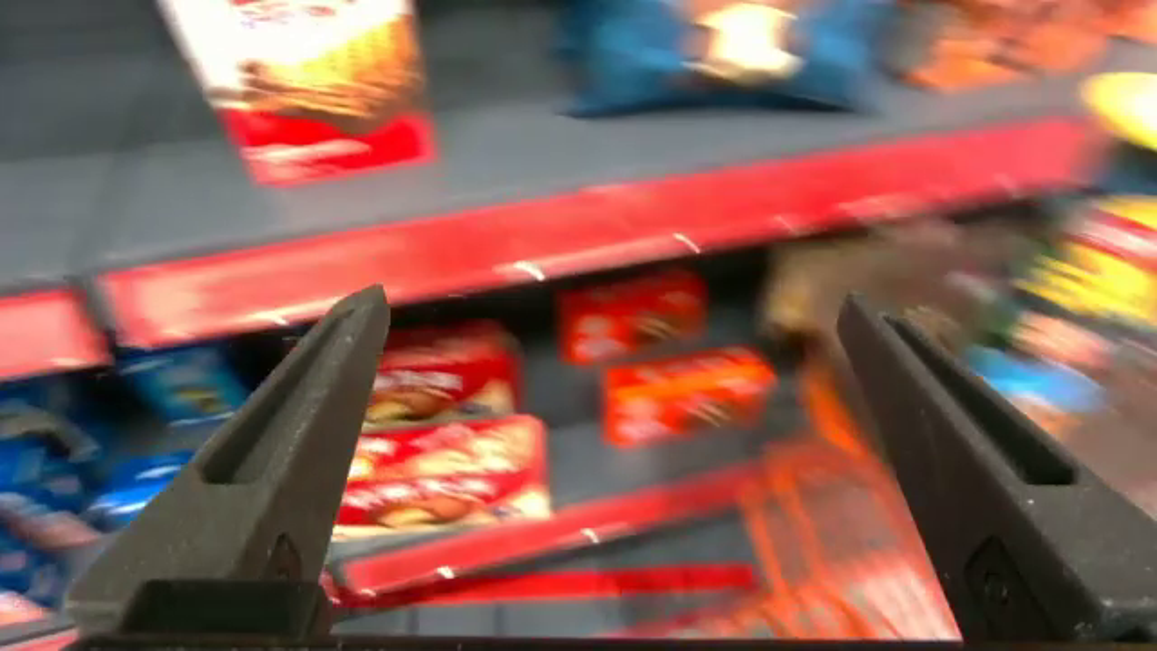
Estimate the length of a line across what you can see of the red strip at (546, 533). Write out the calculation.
Actual size ≈ 43.5 cm
Endpoints: (343, 584), (745, 484)
Size in pixels = sqrt((745 - 343)^2 + (584 - 484)^2) = 414 px
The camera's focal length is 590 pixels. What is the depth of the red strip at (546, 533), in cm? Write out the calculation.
Distance from the camera = focal length * actual size / size in pixels = 590 * 43.5 / 414 = 62.0 cm
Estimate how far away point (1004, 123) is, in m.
0.39
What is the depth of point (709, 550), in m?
0.95
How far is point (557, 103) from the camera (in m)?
0.39
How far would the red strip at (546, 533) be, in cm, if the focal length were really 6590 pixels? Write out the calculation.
Distance from the camera = focal length * actual size / size in pixels = 6590 * 43.5 / 414 = 692.4 cm
